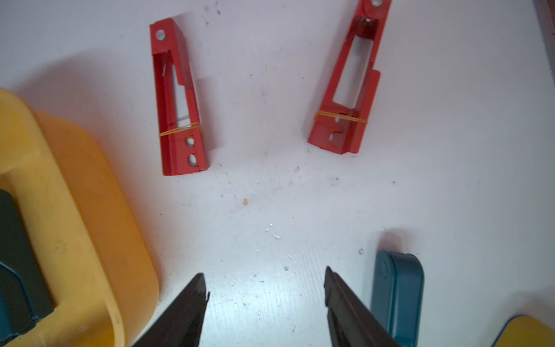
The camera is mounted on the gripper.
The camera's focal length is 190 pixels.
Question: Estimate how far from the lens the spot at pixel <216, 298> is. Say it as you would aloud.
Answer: Twenty centimetres

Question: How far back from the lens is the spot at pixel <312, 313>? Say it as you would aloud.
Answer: Twenty centimetres

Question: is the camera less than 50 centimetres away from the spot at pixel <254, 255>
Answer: Yes

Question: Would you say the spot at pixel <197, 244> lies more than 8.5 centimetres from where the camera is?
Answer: Yes

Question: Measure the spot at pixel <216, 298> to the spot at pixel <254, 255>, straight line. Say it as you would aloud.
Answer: Six centimetres

